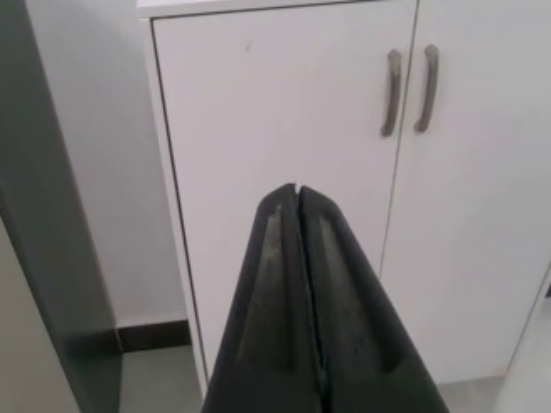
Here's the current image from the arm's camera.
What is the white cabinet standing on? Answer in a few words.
A grey floor
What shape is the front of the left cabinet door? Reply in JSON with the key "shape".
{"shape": "rectangular"}
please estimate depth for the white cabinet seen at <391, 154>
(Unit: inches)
Somewhere near 21.6 inches.
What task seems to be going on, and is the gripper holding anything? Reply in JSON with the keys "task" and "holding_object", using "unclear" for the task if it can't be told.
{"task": "unclear", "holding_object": false}
